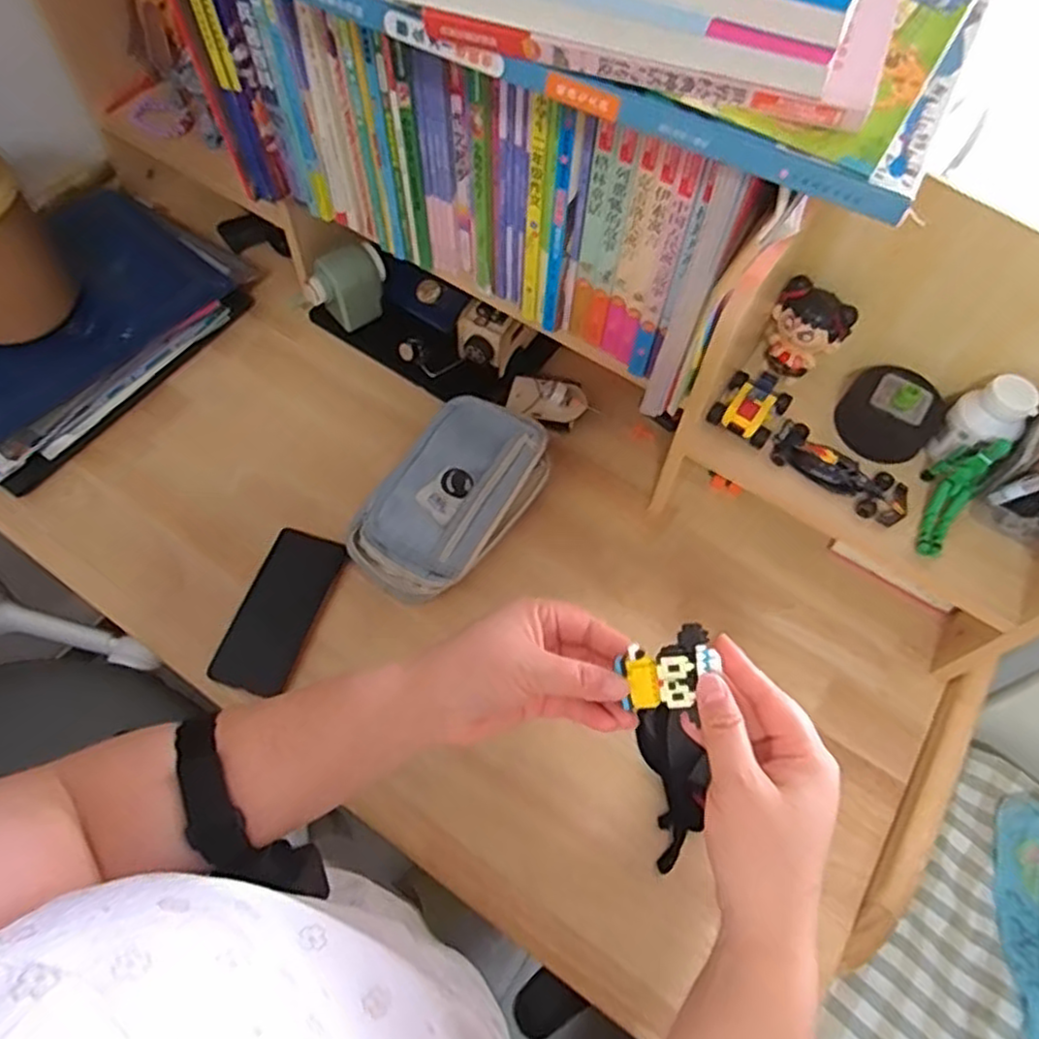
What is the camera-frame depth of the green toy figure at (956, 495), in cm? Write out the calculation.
Edge pixels: (999, 438), (919, 555)
Actual size across the view ≈ 12.0 cm
Size in pixels = √((999 - 919)² + (555 - 438)²) = 142 px
Focal length ≈ 710 px
Depth = focal length · actual size / size in pixels = 710 · 12.0 / 142 = 60.0 cm
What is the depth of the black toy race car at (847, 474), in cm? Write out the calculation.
Edge pixels: (773, 437), (907, 514)
Actual size across the view ≈ 13.5 cm
Size in pixels = √((907 - 773)² + (514 - 437)²) = 155 px
Depth = focal length · actual size / size in pixels = 710 · 13.5 / 155 = 61.8 cm
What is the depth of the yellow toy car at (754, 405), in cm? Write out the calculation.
Edge pixels: (771, 373), (733, 434)
Actual size across the view ≈ 6.6 cm
Size in pixels = √((771 - 733)² + (434 - 373)²) = 72 px
Depth = focal length · actual size / size in pixels = 710 · 6.6 / 72 = 65.1 cm
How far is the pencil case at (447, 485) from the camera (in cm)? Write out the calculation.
Edge pixels: (519, 414), (380, 585)
Actual size across the view ≈ 22.3 cm
Size in pixels = √((519 - 380)² + (585 - 414)²) = 220 px
Depth = focal length · actual size / size in pixels = 710 · 22.3 / 220 = 72.0 cm
